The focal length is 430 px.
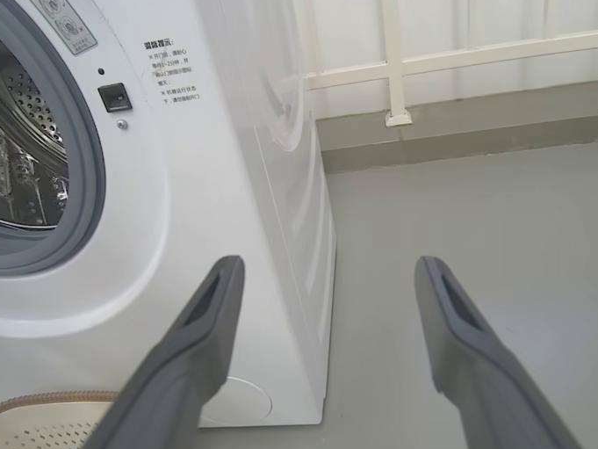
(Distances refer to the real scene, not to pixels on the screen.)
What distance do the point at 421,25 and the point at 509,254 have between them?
0.60 metres

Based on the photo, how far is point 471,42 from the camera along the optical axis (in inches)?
39.48

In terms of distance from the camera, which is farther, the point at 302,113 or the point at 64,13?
the point at 302,113

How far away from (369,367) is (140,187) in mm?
412

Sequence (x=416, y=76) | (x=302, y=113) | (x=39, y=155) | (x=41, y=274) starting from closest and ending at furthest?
(x=41, y=274), (x=302, y=113), (x=39, y=155), (x=416, y=76)

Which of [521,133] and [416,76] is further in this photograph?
[416,76]

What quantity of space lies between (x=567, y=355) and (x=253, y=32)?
562 mm

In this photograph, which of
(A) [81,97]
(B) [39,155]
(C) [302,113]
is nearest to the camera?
(A) [81,97]

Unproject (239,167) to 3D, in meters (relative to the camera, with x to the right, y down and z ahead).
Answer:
(-0.048, -0.047, 0.354)

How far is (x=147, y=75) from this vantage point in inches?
12.53

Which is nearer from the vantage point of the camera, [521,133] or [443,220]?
[443,220]

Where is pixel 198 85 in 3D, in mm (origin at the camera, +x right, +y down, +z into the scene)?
(-74, -104, 318)

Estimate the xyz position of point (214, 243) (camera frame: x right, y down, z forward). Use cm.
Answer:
(-7.6, 1.7, 40.2)

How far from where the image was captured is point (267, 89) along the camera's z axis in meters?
0.42

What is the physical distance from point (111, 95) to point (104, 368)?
13.24 inches

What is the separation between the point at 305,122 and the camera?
604 millimetres

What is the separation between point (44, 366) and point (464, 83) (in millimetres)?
1101

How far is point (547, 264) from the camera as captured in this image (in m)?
0.71

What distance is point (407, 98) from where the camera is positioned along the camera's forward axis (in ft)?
3.80

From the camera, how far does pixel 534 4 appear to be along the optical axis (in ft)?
3.12

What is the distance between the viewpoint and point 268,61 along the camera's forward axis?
1.389 ft

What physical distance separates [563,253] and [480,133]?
39.5cm

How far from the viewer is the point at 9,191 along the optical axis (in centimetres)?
65.9
